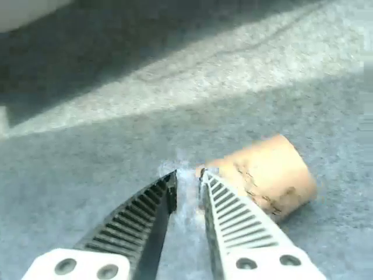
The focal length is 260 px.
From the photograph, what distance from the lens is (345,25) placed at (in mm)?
214

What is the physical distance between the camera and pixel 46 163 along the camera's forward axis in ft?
1.057

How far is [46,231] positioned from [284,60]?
322 mm

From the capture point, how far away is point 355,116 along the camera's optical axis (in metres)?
0.211

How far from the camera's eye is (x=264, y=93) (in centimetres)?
23.6

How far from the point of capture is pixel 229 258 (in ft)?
0.251

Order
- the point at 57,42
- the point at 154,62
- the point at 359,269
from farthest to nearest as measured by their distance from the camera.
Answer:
the point at 57,42
the point at 154,62
the point at 359,269

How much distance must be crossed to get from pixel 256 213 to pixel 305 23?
0.193 m

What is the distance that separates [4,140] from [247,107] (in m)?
0.319

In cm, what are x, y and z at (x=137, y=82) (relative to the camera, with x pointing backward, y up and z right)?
(-28.1, 6.1, -5.2)

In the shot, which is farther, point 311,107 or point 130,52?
point 130,52

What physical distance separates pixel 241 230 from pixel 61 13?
1.112ft

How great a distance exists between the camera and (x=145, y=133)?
276mm

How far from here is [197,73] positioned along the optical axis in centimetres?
25.8

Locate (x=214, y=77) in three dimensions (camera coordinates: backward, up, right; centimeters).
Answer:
(-25.2, 5.9, 2.7)

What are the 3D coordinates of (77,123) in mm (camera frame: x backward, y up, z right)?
(-308, 19, -127)

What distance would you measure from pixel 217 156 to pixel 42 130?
0.734ft

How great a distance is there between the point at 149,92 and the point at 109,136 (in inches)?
2.69

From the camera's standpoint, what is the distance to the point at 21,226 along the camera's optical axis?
13.05 inches

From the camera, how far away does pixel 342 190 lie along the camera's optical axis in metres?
0.212

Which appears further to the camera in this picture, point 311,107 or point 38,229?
point 38,229

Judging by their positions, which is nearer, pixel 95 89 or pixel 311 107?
pixel 311 107

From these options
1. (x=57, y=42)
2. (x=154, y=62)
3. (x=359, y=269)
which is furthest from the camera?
(x=57, y=42)
